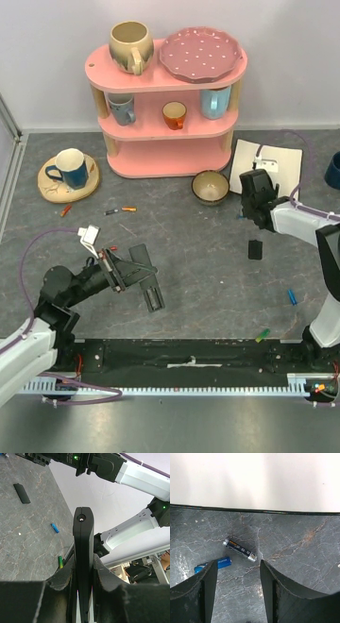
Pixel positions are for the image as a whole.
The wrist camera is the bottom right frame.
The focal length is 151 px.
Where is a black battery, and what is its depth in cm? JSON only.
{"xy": [240, 550], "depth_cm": 16.9}
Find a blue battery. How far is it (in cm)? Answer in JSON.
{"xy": [224, 562], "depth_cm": 17.1}
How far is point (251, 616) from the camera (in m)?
0.186
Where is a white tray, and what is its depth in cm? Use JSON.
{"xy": [252, 480], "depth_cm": 16.2}
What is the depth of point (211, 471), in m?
0.158
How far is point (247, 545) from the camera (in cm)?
17.9
